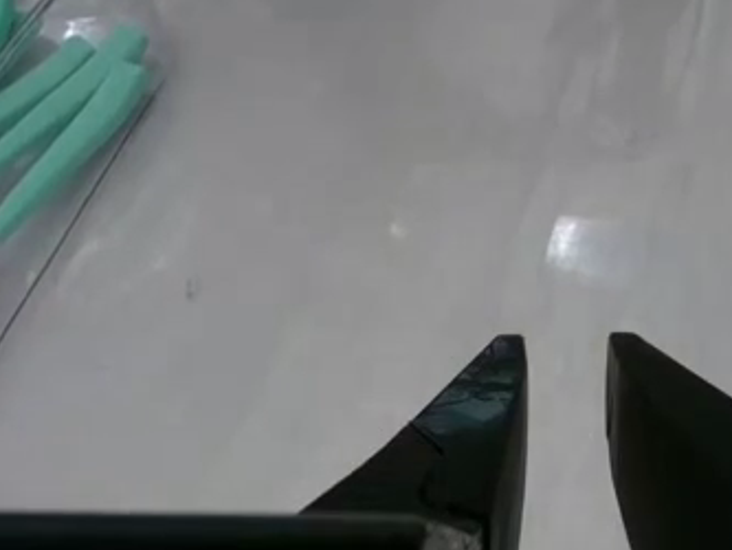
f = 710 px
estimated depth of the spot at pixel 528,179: 31.9 cm.
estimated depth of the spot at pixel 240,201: 35.0 cm.
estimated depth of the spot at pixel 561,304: 28.4 cm.
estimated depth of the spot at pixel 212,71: 40.0 cm.
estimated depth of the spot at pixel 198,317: 32.2 cm.
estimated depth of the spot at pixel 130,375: 31.5 cm.
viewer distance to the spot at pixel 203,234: 34.5 cm.
